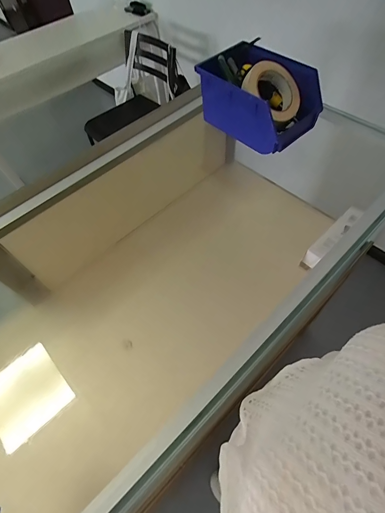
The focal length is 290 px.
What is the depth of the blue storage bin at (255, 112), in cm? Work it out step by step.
Edges: (202, 97), (322, 97)
Physical size ≈ 23.4 cm
Size in the image = 322 − 202 = 120 px
Depth = focal length × physical size / size in the image = 290 × 23.4 / 120 = 56.5 cm
